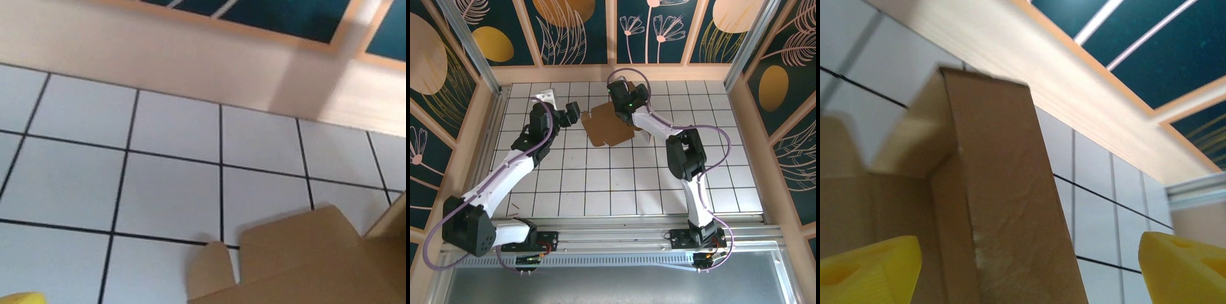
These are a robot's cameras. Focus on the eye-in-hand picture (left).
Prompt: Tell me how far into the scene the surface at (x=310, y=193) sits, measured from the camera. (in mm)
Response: 483 millimetres.

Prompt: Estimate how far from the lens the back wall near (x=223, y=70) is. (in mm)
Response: 516 millimetres.

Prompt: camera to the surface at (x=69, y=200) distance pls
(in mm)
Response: 418 millimetres.

